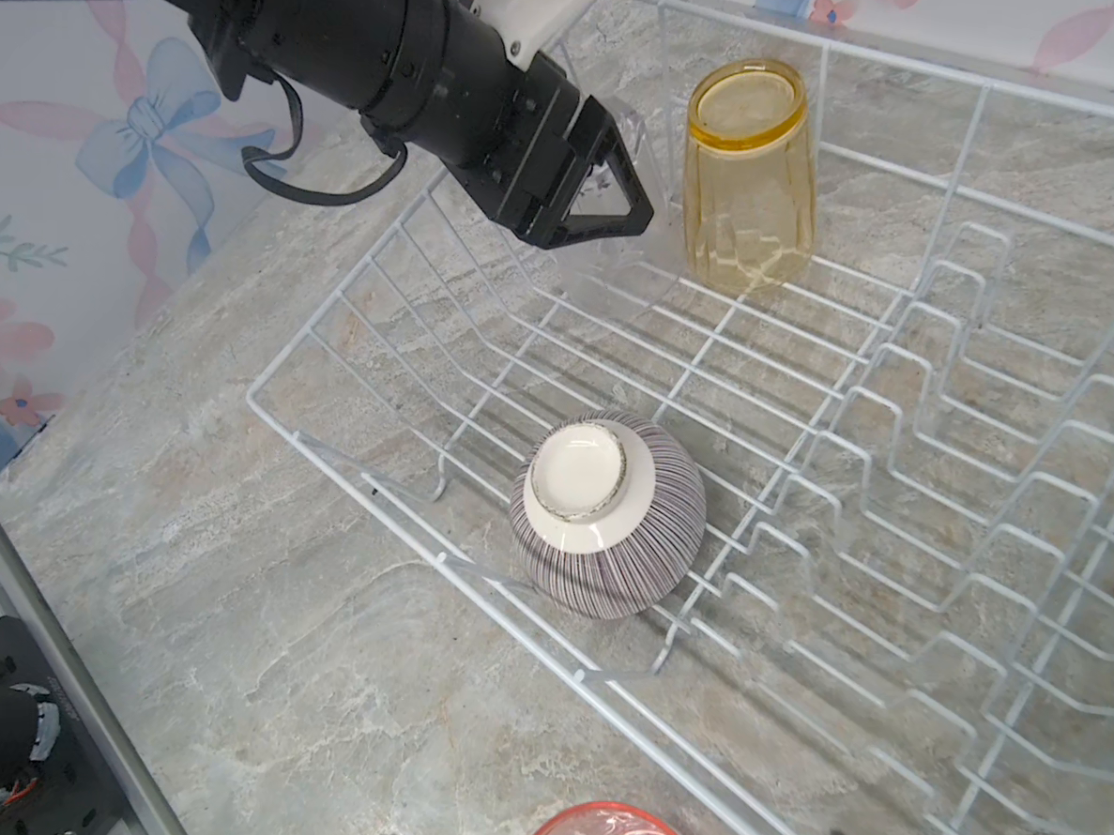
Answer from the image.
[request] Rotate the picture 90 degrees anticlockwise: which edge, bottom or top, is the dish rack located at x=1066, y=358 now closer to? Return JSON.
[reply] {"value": "top"}
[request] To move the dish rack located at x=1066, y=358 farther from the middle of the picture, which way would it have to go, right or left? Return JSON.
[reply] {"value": "right"}
